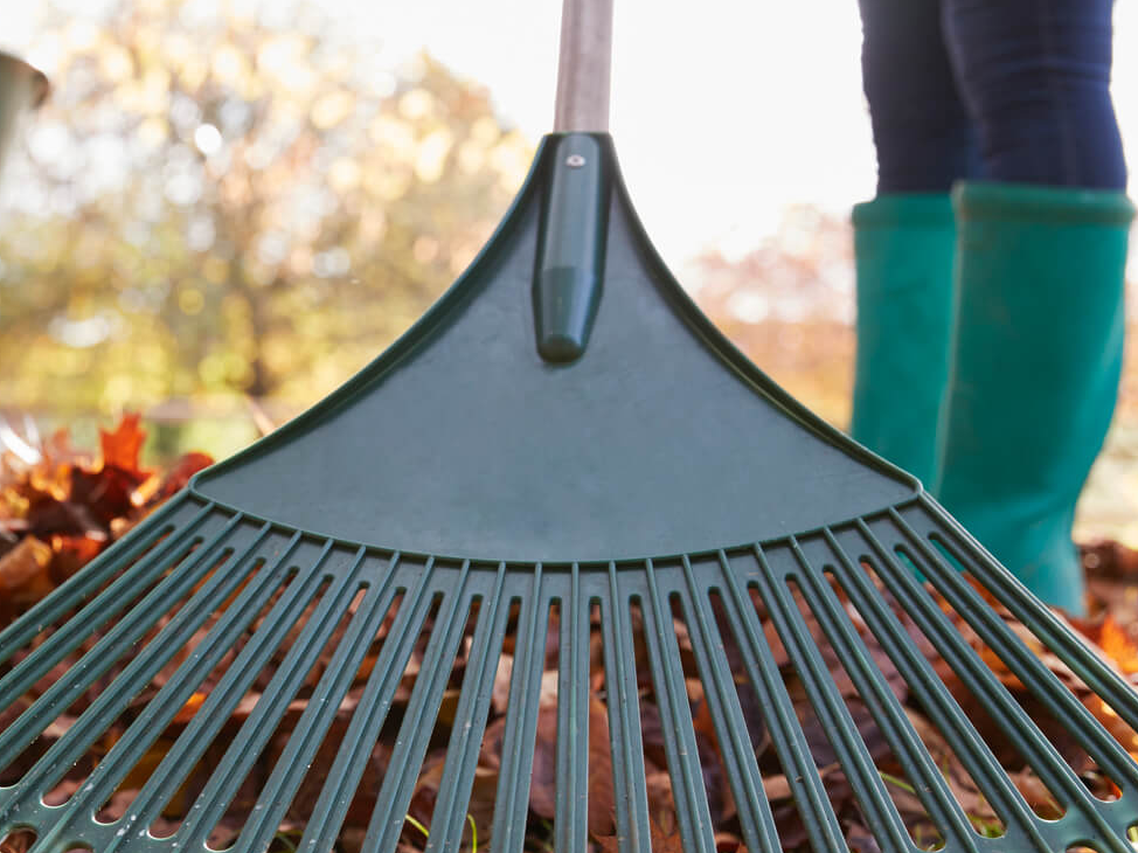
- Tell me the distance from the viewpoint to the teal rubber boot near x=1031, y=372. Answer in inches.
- Close to 54.3 in.
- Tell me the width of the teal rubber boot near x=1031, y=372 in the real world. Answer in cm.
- Best guess: 11.9 cm.
